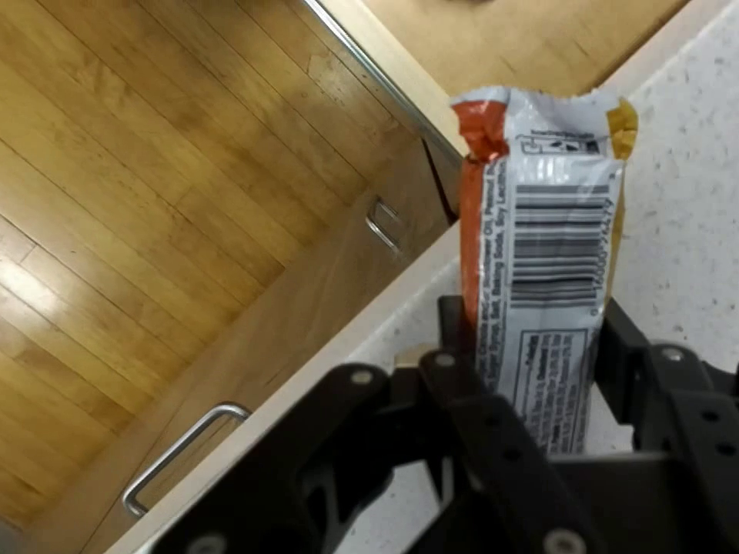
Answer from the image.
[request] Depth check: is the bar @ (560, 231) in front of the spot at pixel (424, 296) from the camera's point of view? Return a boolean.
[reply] true
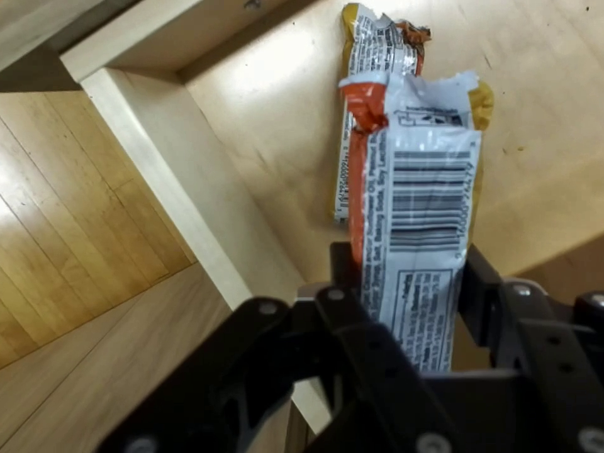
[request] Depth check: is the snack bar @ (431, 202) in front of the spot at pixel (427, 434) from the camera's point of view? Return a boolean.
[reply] false
